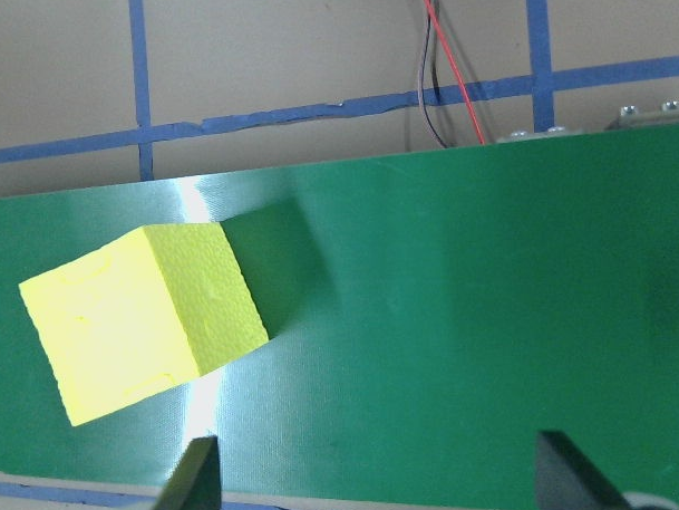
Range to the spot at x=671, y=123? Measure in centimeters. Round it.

about 19 cm

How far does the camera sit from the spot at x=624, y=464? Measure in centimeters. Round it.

about 20 cm

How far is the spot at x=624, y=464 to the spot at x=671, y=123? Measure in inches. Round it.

about 5 in

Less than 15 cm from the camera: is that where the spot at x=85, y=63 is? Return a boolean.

false

